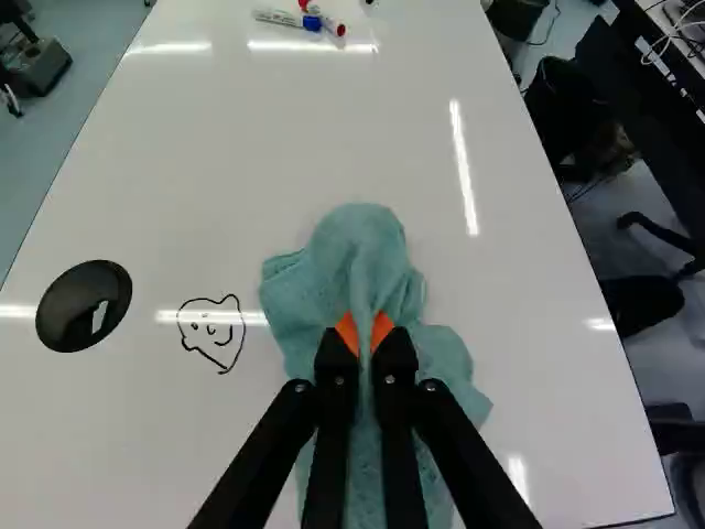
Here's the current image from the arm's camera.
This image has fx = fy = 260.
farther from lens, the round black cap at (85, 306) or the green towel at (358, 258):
round black cap
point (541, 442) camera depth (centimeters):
21.2
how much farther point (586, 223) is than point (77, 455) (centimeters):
104.8
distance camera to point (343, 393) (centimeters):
11.9
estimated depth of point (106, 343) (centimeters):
23.1
